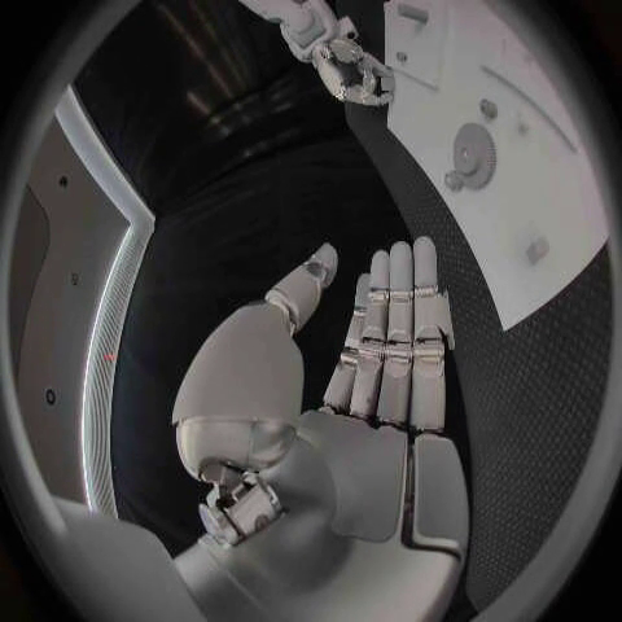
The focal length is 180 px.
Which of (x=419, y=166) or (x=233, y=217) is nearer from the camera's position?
(x=419, y=166)

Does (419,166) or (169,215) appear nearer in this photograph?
(419,166)

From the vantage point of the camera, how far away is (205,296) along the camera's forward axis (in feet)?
2.820

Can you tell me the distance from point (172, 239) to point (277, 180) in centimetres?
98.9

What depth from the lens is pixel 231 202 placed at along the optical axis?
1.191 m

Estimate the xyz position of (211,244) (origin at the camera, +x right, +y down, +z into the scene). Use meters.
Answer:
(-0.674, -0.350, 1.029)

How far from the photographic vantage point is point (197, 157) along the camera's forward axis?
118.8cm

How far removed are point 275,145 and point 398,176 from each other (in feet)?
4.760

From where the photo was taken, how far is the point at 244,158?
4.382ft

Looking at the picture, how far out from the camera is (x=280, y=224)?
3.156 feet

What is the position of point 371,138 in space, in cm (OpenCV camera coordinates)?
(16.7, -40.6, 41.3)

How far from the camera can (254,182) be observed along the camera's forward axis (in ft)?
4.079

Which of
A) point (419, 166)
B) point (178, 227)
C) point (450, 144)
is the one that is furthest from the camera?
point (178, 227)

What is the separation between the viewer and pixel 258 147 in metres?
1.284

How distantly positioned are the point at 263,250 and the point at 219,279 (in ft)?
0.900

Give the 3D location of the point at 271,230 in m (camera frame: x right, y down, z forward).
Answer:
(-0.244, -0.369, 0.961)

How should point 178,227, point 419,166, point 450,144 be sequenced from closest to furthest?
point 450,144, point 419,166, point 178,227

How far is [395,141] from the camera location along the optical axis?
0.978ft

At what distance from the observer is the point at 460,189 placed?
0.545 feet

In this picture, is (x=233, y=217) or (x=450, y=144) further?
(x=233, y=217)

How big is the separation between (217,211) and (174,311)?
2.321 feet

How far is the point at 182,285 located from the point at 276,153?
4.033 feet

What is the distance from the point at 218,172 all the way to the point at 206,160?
0.159 meters
